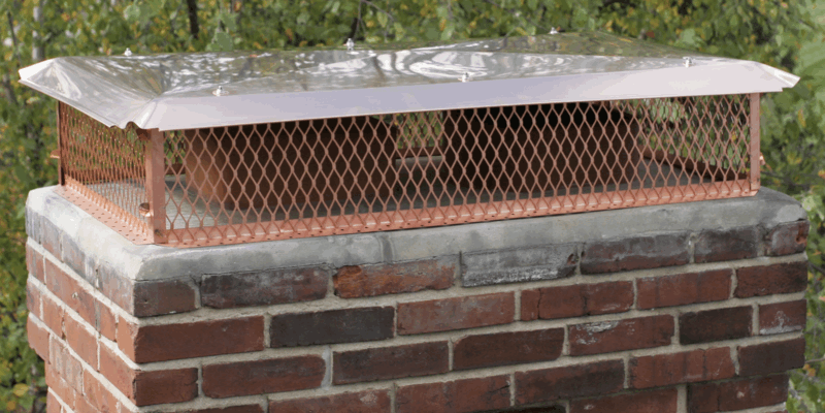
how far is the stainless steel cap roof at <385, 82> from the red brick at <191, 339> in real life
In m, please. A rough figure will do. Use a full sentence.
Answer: Between the red brick at <191, 339> and the stainless steel cap roof at <385, 82>, the distance is 0.5 m.
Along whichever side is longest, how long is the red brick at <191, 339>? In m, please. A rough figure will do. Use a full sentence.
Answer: At its longest, the red brick at <191, 339> measures roughly 0.2 m.
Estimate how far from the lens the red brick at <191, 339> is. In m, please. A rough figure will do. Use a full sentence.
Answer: The scene depth at the red brick at <191, 339> is 2.1 m.
